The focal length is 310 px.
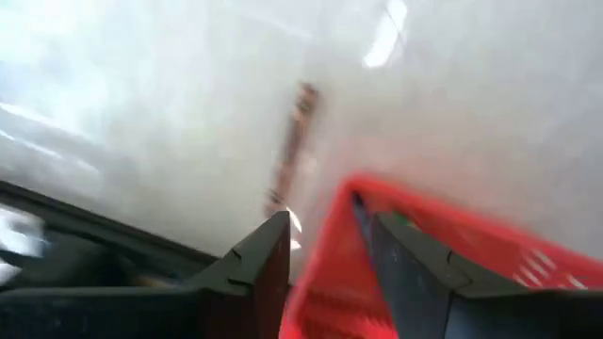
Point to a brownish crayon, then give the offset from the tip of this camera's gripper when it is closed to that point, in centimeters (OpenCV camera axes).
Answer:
[294,141], offset (-1.6, -3.9, 8.8)

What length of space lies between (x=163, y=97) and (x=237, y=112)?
49 mm

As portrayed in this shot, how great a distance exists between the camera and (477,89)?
17.8 centimetres

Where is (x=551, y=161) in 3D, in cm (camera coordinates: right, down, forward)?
(15.4, -0.7, 18.8)

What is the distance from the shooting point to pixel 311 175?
0.204 m

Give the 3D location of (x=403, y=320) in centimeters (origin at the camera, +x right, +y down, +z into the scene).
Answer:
(2.6, 3.9, 8.0)

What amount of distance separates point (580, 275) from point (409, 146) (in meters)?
0.150

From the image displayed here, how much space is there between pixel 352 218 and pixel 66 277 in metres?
0.175

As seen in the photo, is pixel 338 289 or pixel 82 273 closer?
pixel 82 273

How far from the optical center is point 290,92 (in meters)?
0.187

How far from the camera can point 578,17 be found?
16.2 centimetres

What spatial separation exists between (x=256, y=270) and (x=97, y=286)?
7.28 inches

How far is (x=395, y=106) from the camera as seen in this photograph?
185 millimetres

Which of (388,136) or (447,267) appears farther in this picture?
(388,136)

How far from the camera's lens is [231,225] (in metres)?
0.222

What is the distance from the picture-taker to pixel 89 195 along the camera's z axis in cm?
22.3

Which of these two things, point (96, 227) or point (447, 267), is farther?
point (96, 227)

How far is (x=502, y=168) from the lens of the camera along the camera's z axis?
19.2 cm
